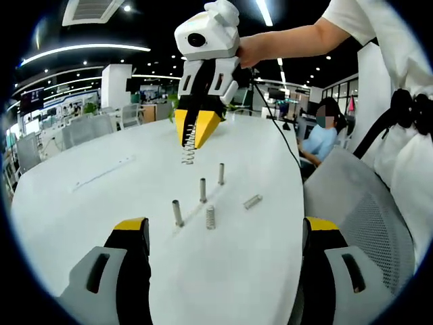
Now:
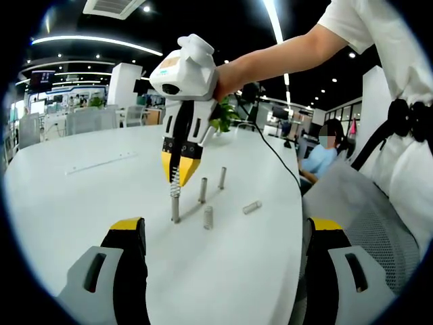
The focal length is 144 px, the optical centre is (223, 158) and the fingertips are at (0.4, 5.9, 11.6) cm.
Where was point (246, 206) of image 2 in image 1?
[247, 201]
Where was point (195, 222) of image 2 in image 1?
[198, 223]
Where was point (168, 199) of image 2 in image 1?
[170, 205]
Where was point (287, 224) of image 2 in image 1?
[288, 216]
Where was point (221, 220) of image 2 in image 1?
[223, 217]
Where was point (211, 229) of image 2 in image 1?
[213, 228]
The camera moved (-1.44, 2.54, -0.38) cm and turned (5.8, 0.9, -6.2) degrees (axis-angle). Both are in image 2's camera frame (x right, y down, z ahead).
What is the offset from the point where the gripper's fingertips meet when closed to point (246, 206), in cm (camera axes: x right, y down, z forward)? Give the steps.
Match in image 1: (247, 201)
Lens distortion: too large to triangulate
Depth ≈ 29.0 cm
Right of the camera ≈ 5.0 cm
Down from the camera ≈ 10.2 cm
Offset = (right, down, depth) - fingertips = (5.0, 10.2, 29.0) - (0.4, 5.9, 11.6) = (4.6, 4.3, 17.4) cm
Between the fingers? no
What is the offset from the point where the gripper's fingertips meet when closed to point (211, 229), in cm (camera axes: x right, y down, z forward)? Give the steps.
Match in image 1: (213, 228)
Lens distortion: too large to triangulate
Depth ≈ 22.7 cm
Right of the camera ≈ -2.1 cm
Down from the camera ≈ 12.2 cm
Offset = (right, down, depth) - fingertips = (-2.1, 12.2, 22.7) - (0.4, 5.9, 11.6) = (-2.5, 6.3, 11.1) cm
Between the fingers? no
